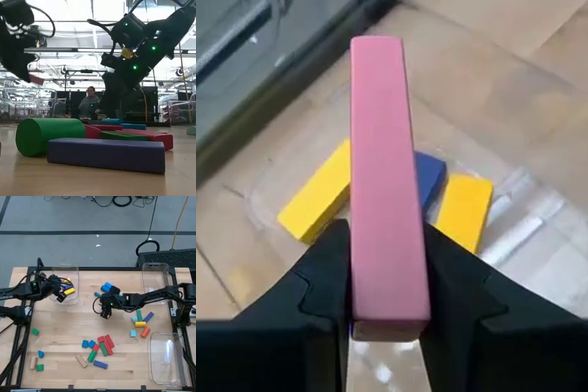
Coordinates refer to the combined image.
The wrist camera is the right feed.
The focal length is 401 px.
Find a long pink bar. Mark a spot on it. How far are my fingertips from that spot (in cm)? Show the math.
Where the fingertips would meet: pixel (374, 243), depth ~ 11.0 cm
Long pink bar: pixel (385, 176), depth ~ 8.1 cm
Forward = object depth - fingertip depth = 8.1 - 11.0 = -2.9 cm
Right of the fingertips ~ 0.0 cm
Down from the fingertips ~ -1.8 cm
Total distance = sqrt(forward**2 + right**2 + down**2) = sqrt((-2.9)**2 + 0.0**2 + (-1.8)**2) = 3.4 cm
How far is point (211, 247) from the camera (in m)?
0.289
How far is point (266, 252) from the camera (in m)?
0.274
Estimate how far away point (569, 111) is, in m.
0.245
